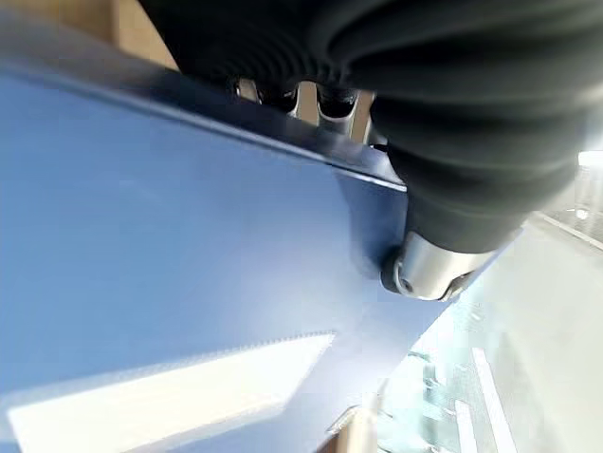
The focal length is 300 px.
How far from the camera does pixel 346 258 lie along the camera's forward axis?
0.339ft

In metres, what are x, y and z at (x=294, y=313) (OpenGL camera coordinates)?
(-0.003, -0.032, -0.107)

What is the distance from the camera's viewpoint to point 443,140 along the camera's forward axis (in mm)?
61

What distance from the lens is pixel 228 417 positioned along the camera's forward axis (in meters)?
0.123

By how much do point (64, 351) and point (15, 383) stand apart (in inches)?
0.50

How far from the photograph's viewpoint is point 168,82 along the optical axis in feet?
0.233

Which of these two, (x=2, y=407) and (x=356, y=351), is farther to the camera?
(x=356, y=351)

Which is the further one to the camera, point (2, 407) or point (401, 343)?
point (401, 343)

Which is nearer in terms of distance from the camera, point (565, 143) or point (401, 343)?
point (565, 143)

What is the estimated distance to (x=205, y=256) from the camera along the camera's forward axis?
0.077 meters

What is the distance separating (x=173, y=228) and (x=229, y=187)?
0.016 meters

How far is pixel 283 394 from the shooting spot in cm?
13.5

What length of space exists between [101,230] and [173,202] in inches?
0.58

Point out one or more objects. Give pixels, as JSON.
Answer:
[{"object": "cover", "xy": [170, 245]}]

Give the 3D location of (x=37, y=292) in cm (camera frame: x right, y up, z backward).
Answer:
(-5.5, -1.4, -6.3)

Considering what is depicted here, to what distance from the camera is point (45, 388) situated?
75 millimetres

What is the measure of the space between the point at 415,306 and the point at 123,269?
13.2cm

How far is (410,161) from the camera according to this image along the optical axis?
7.2 cm
